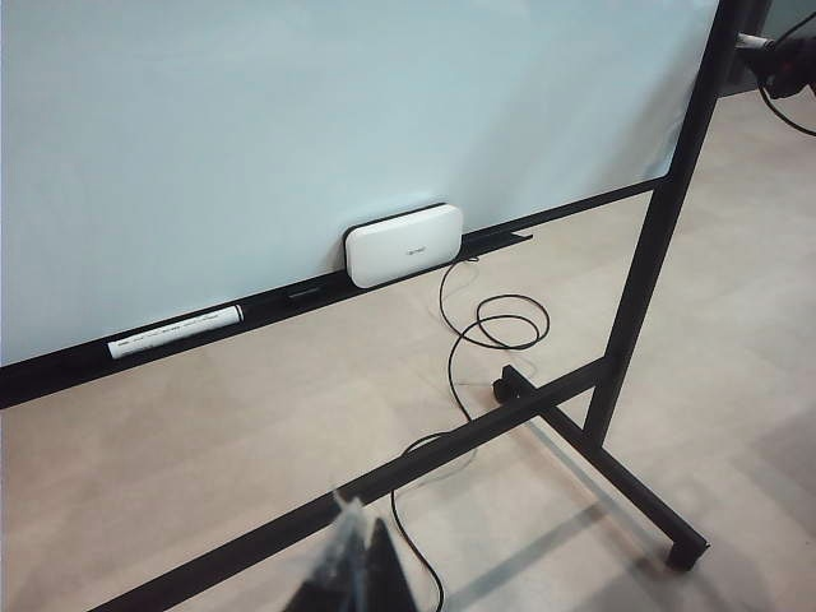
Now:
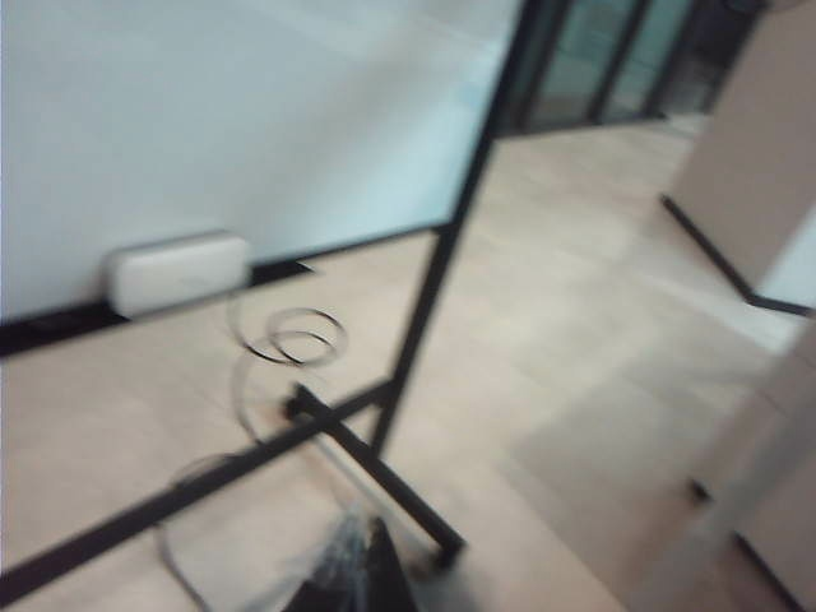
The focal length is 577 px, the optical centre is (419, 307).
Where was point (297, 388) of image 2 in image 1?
[509, 372]
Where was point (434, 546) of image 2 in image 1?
[664, 540]
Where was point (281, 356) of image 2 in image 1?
[490, 341]
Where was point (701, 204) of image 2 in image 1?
out of view
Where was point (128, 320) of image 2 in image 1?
[364, 292]
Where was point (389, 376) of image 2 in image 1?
[610, 355]
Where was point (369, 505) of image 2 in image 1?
[589, 493]
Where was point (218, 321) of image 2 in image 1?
[430, 305]
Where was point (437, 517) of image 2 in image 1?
[670, 508]
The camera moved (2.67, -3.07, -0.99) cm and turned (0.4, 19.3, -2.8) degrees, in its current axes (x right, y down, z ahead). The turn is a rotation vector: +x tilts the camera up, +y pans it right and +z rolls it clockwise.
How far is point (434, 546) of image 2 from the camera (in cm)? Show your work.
Same point in image 1: (664, 540)
Lens distortion: small
With the camera's turn undone = (664, 540) rotated by (-0.4, -19.3, 2.8) degrees = (446, 533)
Shift in y = 533 - 546 = -13 px
Pixels from centre = 533 - 307 = 226 px
Depth = (focal length * move down - pixels from centre * move ahead) / shift = (577 * (-3.07) - 226 * (-0.99)) / (-13) = (-1771.39 - (-223.74)) / (-13) = -1547.65 / (-13) = 119.1 cm
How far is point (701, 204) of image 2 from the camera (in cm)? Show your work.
Same point in image 1: out of view, so can't triangulate
Estimated depth ~ 306.4 cm
